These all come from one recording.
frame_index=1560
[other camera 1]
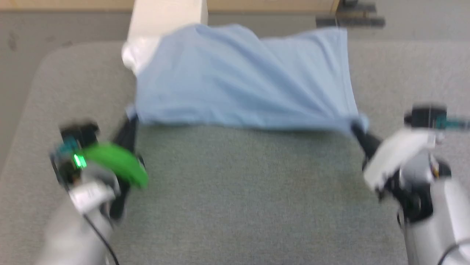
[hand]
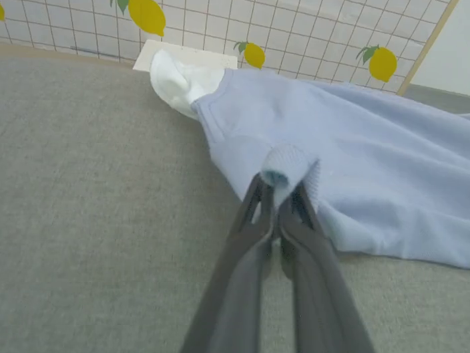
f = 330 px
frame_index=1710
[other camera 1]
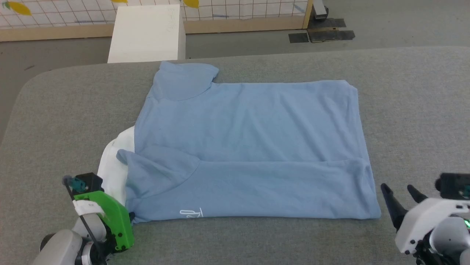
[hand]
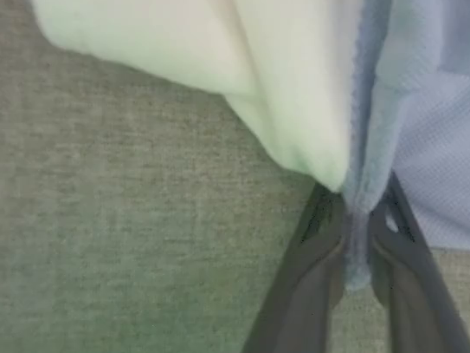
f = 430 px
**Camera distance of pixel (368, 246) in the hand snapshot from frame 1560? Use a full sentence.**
The camera is separated from pixel (368, 246) in the hand snapshot from frame 1560 by 19.6 centimetres.

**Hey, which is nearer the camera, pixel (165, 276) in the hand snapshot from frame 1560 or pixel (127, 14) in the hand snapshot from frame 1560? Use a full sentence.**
Pixel (165, 276) in the hand snapshot from frame 1560 and pixel (127, 14) in the hand snapshot from frame 1560 differ in depth, and the closer of them is pixel (165, 276) in the hand snapshot from frame 1560.

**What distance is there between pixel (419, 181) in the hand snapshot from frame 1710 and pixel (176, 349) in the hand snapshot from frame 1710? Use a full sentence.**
A straight line from pixel (419, 181) in the hand snapshot from frame 1710 to pixel (176, 349) in the hand snapshot from frame 1710 would be 6.4 centimetres long.

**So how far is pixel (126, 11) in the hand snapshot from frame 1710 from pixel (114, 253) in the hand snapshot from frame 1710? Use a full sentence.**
distance from pixel (126, 11) in the hand snapshot from frame 1710 to pixel (114, 253) in the hand snapshot from frame 1710 is roughly 4.8 centimetres

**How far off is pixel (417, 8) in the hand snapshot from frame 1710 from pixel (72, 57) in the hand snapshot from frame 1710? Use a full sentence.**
As the crow flies, pixel (72, 57) in the hand snapshot from frame 1710 to pixel (417, 8) in the hand snapshot from frame 1710 is 6.8 centimetres.

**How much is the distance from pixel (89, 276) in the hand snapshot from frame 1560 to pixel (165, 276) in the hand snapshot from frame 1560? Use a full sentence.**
In the real scene, pixel (89, 276) in the hand snapshot from frame 1560 and pixel (165, 276) in the hand snapshot from frame 1560 are separated by 3.6 centimetres, point to point.

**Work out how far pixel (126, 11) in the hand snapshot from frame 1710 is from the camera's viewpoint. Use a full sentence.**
Pixel (126, 11) in the hand snapshot from frame 1710 sits 8.5 centimetres from the camera.

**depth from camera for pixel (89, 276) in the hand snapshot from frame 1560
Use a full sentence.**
Measured from the camera, pixel (89, 276) in the hand snapshot from frame 1560 is 16.7 centimetres away.

